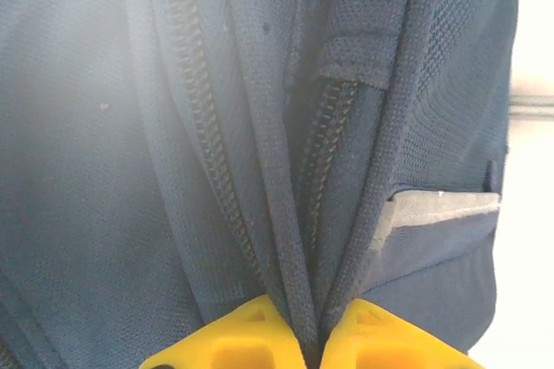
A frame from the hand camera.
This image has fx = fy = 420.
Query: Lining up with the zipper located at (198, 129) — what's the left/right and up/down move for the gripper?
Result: You'd go 2.1 centimeters left and 4.5 centimeters up.
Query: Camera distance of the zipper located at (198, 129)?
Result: Approximately 7.7 centimeters.
